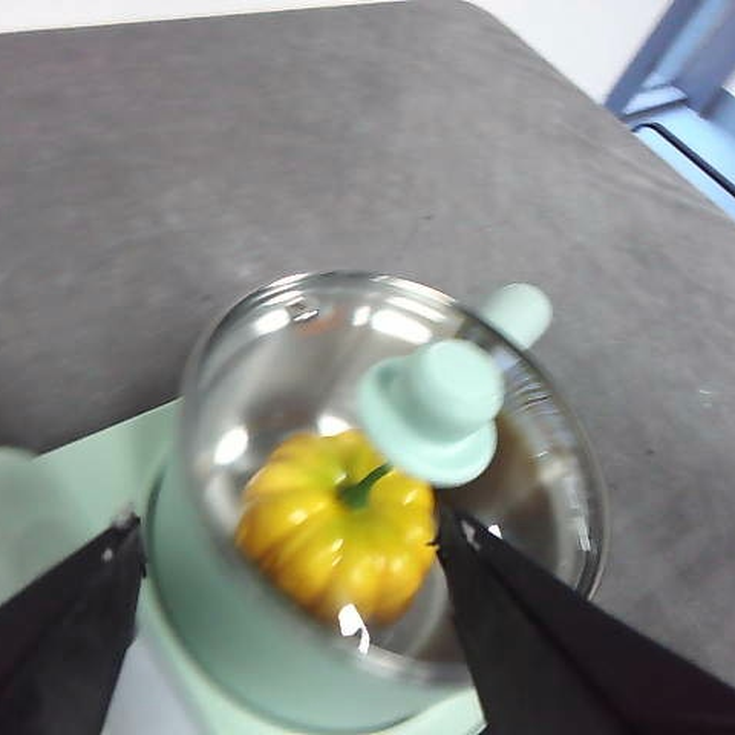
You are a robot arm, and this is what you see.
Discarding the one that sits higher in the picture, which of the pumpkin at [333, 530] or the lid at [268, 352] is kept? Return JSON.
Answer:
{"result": "the pumpkin"}
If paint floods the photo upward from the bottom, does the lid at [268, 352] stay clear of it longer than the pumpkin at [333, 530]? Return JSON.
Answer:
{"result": "yes"}
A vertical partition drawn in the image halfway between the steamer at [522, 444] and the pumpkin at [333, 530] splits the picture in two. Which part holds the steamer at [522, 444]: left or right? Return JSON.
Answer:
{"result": "right"}
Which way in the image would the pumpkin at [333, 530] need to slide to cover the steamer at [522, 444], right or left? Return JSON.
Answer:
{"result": "right"}
